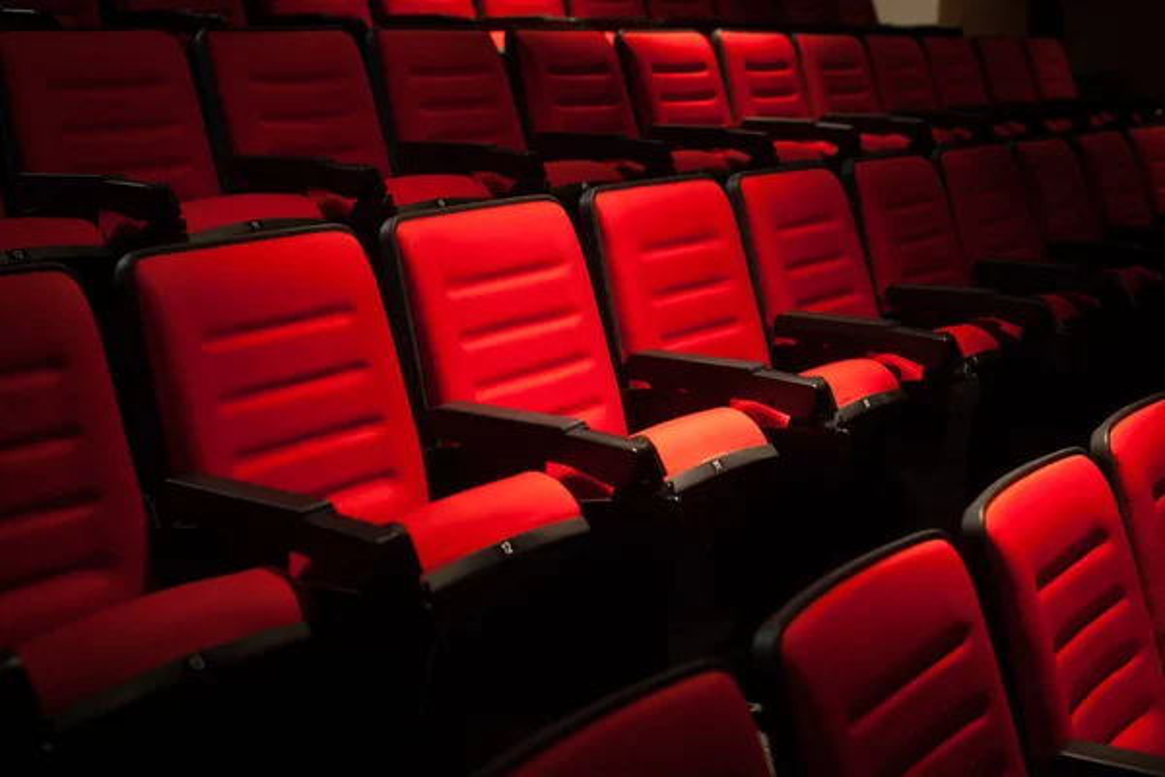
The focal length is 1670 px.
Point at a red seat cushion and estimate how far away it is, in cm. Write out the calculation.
Location: (154, 634)
Edges: (28, 675), (292, 589)
Apparent size = sqrt((292 - 28)**2 + (675 - 589)**2) = 278 px
Real size ~ 37.3 cm
Depth = focal length * real size / apparent size = 1670 * 37.3 / 278 = 224.1 cm
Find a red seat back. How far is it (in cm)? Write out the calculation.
Location: (282, 371)
Edges: (166, 251), (414, 507)
Apparent size = sqrt((414 - 166)**2 + (507 - 251)**2) = 356 px
Real size ~ 61.3 cm
Depth = focal length * real size / apparent size = 1670 * 61.3 / 356 = 287.6 cm
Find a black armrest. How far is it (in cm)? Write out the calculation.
Location: (286, 525)
Edges: (162, 492), (418, 562)
Apparent size = sqrt((418 - 162)**2 + (562 - 492)**2) = 265 px
Real size ~ 39.9 cm
Depth = focal length * real size / apparent size = 1670 * 39.9 / 265 = 251.4 cm
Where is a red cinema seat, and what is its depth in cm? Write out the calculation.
Location: (311, 119)
Edges: (202, 37), (486, 197)
Apparent size = sqrt((486 - 202)**2 + (197 - 37)**2) = 326 px
Real size ~ 79.1 cm
Depth = focal length * real size / apparent size = 1670 * 79.1 / 326 = 405.2 cm
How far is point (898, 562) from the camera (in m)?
2.280
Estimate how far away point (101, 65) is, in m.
3.731
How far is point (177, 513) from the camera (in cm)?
265.7
